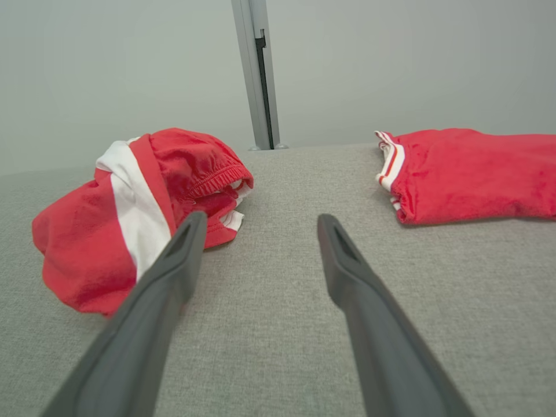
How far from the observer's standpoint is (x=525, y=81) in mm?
584

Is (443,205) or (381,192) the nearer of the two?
(443,205)

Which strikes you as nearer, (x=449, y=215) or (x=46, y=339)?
(x=46, y=339)

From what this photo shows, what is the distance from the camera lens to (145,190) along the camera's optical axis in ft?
0.60

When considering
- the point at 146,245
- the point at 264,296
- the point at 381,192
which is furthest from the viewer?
the point at 381,192

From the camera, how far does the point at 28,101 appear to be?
2.313ft

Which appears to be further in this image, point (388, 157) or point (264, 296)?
point (388, 157)

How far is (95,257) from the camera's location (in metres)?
0.16

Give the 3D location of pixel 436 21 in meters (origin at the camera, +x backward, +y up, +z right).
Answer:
(-0.540, 0.361, 0.305)

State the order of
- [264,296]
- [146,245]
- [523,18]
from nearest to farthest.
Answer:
[146,245], [264,296], [523,18]

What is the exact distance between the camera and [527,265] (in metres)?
0.21

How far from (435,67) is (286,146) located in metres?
0.36

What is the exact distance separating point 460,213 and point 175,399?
0.824 ft

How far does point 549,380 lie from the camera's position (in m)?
0.15

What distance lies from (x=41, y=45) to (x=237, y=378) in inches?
33.75

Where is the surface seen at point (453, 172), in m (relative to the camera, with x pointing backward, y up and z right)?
(-0.269, 0.034, 0.164)

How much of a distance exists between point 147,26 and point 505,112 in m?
0.80

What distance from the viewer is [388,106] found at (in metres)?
0.64

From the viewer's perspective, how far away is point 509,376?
0.503 feet

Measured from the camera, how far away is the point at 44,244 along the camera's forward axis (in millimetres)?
170

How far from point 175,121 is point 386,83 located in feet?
1.65

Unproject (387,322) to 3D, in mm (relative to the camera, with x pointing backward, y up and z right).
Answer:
(-69, -27, 26)

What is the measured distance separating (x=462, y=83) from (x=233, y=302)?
667 mm
